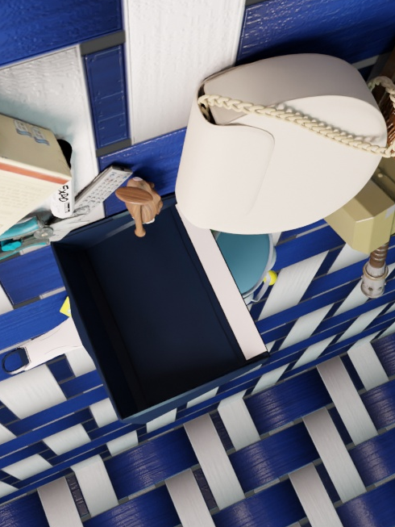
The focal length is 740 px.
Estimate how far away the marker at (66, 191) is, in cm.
73.4
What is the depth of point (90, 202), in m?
0.808
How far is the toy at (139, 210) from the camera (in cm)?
82.7
